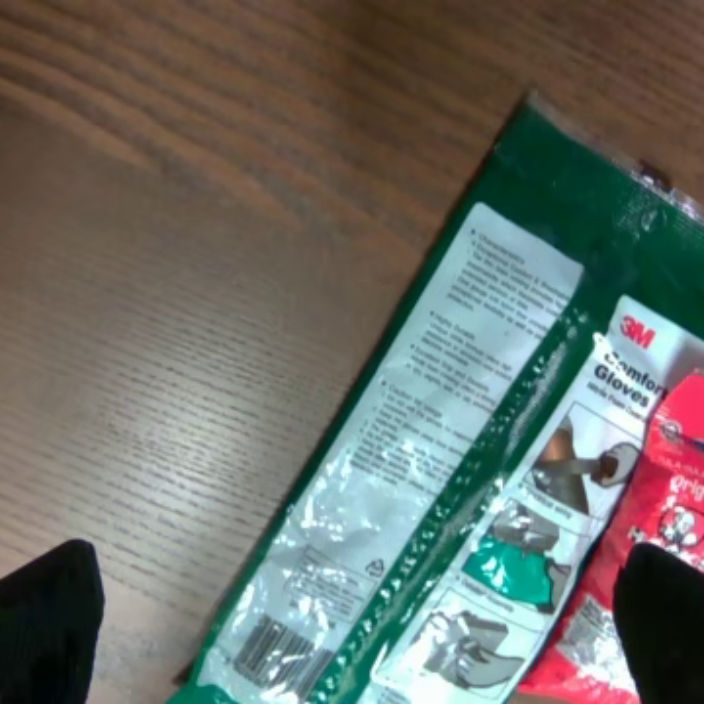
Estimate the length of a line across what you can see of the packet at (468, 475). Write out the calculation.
Physical size ≈ 12.0 cm
Edges: (348, 395), (584, 553)
Size in the image = √((584 − 348)² + (553 − 395)²) = 284 px
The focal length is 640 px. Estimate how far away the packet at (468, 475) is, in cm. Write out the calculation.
Depth = focal length × physical size ÷ size in the image = 640 × 12.0 ÷ 284 = 27.0 cm
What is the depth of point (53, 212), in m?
0.25
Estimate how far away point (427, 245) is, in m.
0.26
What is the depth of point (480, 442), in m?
0.26
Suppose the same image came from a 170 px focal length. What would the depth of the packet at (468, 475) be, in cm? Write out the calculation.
Depth = focal length × physical size ÷ size in the image = 170 × 12.0 ÷ 284 = 7.2 cm
